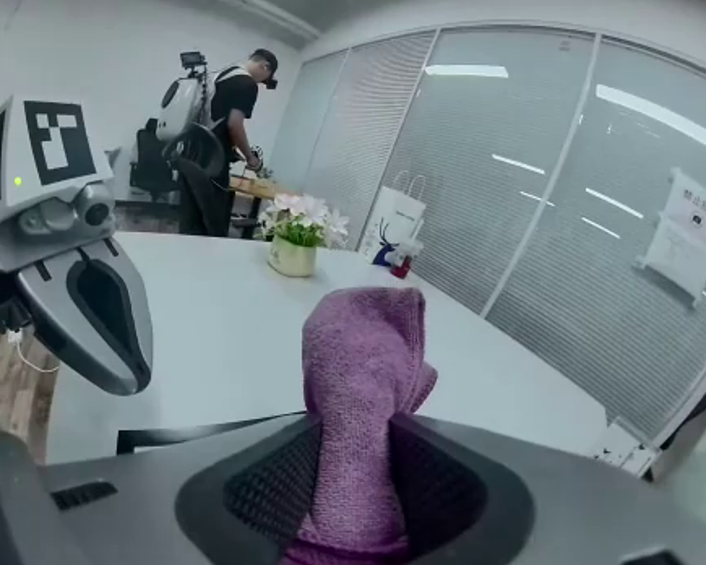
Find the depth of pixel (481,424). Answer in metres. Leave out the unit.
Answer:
0.314
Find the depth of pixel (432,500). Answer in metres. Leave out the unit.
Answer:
0.067
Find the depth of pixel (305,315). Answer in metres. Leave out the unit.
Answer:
0.443
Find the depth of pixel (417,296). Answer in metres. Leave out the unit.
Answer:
0.129
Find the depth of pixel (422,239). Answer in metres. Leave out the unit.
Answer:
1.486
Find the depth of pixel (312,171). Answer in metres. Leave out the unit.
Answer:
2.310
